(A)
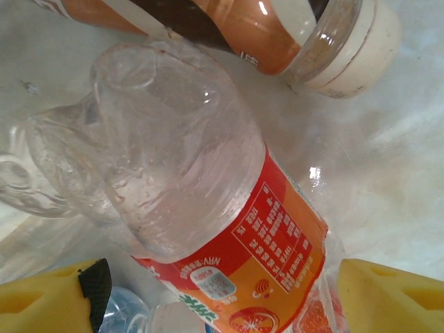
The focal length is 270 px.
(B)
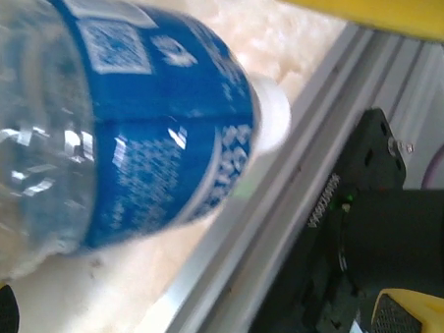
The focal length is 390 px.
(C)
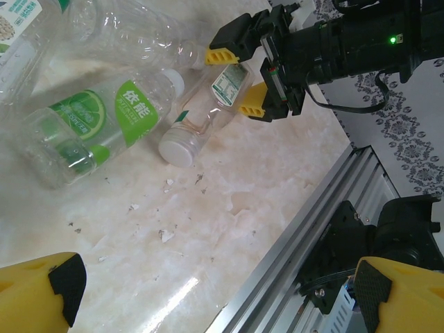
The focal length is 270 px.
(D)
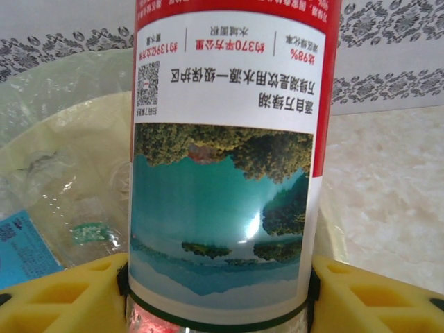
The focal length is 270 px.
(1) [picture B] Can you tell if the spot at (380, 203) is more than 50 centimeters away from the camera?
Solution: no
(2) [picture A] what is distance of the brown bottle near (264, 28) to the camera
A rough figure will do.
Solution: 7 centimeters
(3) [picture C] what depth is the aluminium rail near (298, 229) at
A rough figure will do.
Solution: 40 centimeters
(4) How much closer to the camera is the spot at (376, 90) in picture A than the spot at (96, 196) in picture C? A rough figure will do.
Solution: 13 centimeters
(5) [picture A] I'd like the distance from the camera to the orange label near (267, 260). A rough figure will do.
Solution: 7 centimeters
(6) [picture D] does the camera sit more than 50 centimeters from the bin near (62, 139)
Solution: no
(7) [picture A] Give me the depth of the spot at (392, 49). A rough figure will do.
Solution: 8 centimeters
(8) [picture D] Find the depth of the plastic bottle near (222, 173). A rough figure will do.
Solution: 6 centimeters
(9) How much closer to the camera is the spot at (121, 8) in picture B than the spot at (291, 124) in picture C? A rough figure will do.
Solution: 38 centimeters
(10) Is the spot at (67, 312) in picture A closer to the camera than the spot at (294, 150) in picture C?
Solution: yes
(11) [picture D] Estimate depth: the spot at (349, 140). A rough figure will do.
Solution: 53 centimeters
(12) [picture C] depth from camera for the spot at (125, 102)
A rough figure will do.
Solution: 23 centimeters
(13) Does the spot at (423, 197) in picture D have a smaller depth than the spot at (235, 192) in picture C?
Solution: no
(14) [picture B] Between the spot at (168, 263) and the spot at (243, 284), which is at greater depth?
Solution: the spot at (243, 284)
